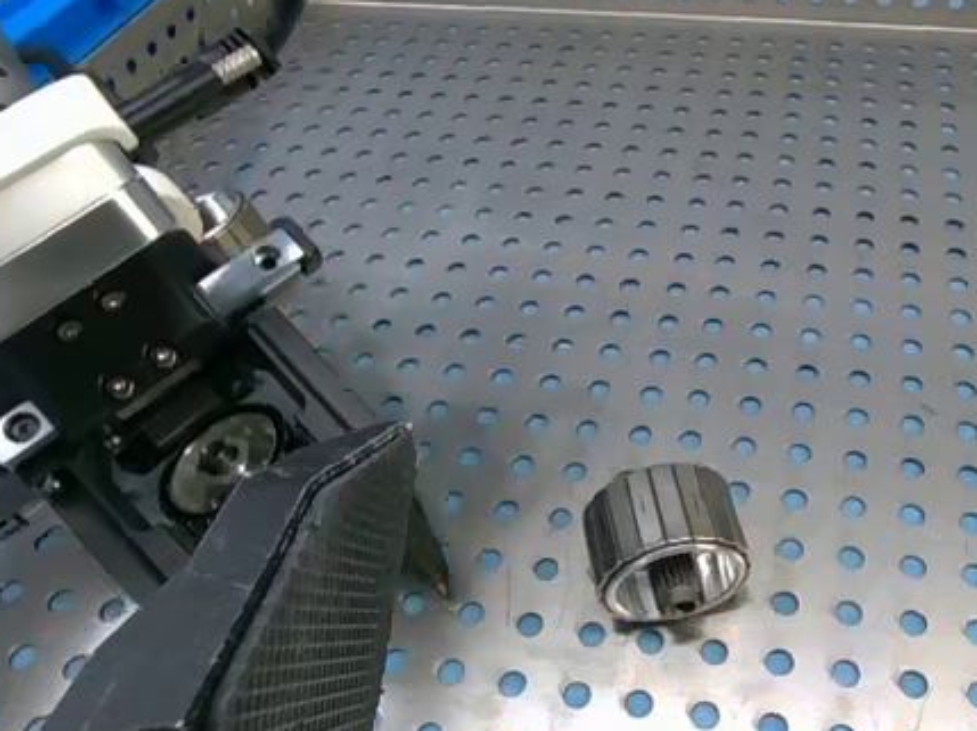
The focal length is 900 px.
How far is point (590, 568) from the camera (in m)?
0.221
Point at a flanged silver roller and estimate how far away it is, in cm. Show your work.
Pixel: (663, 531)
Opposite edges: (650, 468), (682, 618)
Span in the image = sqrt((682 - 650)^2 + (618 - 468)^2) = 153 px
Real span ≈ 3.4 cm
Depth = focal length * real span / span in the image = 900 * 3.4 / 153 = 20.0 cm
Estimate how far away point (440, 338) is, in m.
0.281
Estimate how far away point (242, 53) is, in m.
0.184
